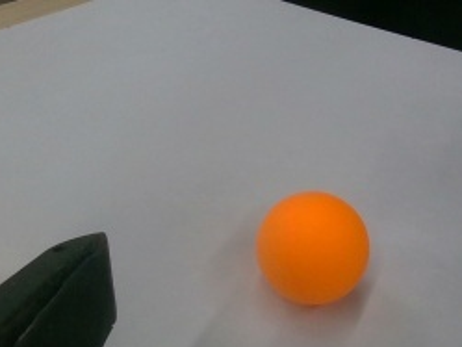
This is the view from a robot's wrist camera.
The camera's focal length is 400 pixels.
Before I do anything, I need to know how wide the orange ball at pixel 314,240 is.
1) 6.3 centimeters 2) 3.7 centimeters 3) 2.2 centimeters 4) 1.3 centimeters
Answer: 2
